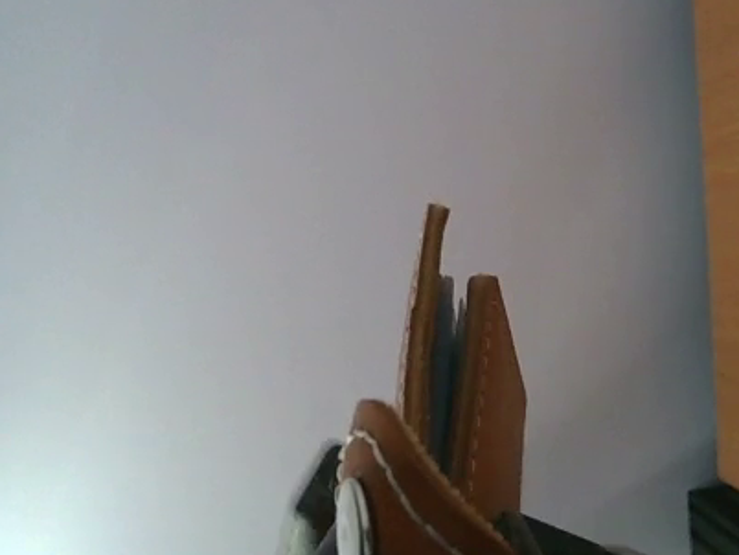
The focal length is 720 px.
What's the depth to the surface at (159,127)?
66.4 centimeters
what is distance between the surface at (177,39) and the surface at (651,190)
46.8 centimeters
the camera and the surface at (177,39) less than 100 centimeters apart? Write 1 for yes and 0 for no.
1
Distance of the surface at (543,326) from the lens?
70.2 centimeters
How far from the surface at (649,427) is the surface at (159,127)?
55.9 centimeters
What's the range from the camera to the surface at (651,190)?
69.5 centimeters
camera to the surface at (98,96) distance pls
65.8 centimeters
